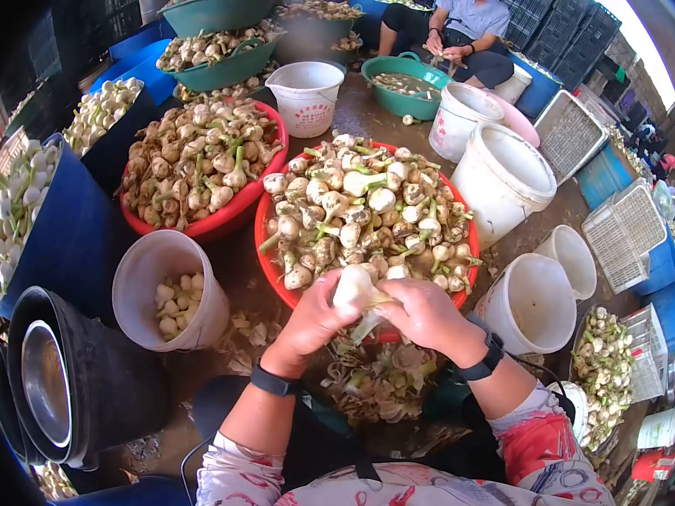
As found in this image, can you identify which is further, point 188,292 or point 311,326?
point 188,292

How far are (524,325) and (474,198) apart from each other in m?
0.48

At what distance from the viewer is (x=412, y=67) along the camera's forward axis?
124.2 cm

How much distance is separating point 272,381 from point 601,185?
217.9 cm

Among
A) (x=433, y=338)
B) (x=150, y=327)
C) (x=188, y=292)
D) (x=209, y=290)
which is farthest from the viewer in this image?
(x=188, y=292)

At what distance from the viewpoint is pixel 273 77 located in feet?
2.68

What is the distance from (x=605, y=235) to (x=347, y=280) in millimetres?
1667

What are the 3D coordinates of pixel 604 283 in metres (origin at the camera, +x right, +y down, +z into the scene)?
(1.587, 0.177, 0.922)

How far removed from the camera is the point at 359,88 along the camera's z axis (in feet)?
4.28

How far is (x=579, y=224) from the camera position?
107.5 centimetres

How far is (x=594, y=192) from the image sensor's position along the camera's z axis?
3.705 ft

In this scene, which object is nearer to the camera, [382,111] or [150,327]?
[150,327]

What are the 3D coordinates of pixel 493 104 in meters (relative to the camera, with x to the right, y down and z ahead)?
(0.713, -0.707, 0.909)

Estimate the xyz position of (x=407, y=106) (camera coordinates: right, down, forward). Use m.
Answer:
(0.328, -0.724, 1.099)

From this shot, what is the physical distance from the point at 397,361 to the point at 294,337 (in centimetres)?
47.5

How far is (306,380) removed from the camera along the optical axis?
600 mm

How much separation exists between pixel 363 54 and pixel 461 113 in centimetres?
125.0

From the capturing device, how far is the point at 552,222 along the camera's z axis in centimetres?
104.6

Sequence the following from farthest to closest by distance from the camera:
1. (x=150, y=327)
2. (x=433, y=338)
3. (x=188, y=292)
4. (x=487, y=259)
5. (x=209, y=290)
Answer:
(x=487, y=259), (x=188, y=292), (x=150, y=327), (x=209, y=290), (x=433, y=338)

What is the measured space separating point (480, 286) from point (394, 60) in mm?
1361

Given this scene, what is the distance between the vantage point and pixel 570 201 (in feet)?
3.87

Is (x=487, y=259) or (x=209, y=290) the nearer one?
(x=209, y=290)

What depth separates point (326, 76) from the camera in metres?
0.88
